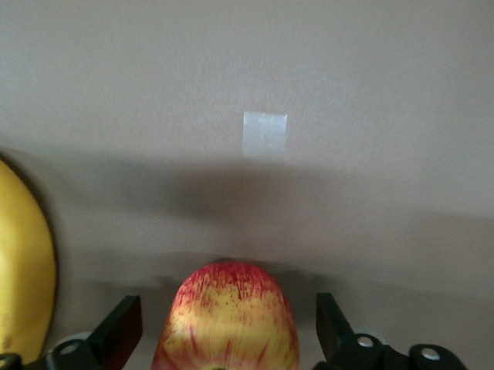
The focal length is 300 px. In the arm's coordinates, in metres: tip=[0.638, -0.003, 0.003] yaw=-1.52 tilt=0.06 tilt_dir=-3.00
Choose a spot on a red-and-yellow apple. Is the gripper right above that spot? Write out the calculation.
Red-and-yellow apple: at (228, 316)
Where the gripper would land: (230, 301)
Gap right in the image ≈ 0.002 m
Gap up in the image ≈ 0.017 m (as if seen from straight overhead; perspective puts the point's pixel below the landing spot)
Image right, in the arm's axes = (cos(yaw), sin(yaw)) = (cos(-1.52), sin(-1.52)) = (0.051, -0.999)
Image up, in the arm's axes = (-sin(yaw), cos(yaw)) = (0.999, 0.051)
Move = gap right * image right + gap up * image up = 0.002 * (0.051, -0.999) + 0.017 * (0.999, 0.051) = (0.017, -0.001) m
New position = tip + move = (0.638, -0.003) + (0.017, -0.001) = (0.655, -0.004) m
Distance to move = sqrt(0.017^2 + (-0.001)^2) = 0.017 m
Lined up (within 0.02 m)? 0.017 < 0.02, so yes
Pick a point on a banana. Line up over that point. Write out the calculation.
Banana: at (24, 270)
Where the gripper would land: (230, 301)
Gap right in the image ≈ -0.101 m
Gap up in the image ≈ 0.025 m
Image right, in the arm's axes = (cos(yaw), sin(yaw)) = (cos(-1.52), sin(-1.52)) = (0.051, -0.999)
Image up, in the arm's axes = (-sin(yaw), cos(yaw)) = (0.999, 0.051)
Move = gap right * image right + gap up * image up = -0.101 * (0.051, -0.999) + 0.025 * (0.999, 0.051) = (0.020, 0.102) m
New position = tip + move = (0.638, -0.003) + (0.020, 0.102) = (0.658, 0.099) m
Distance to move = sqrt(0.020^2 + 0.102^2) = 0.104 m
Lined up before the move (within 0.02 m)? 0.104 >= 0.02, so no
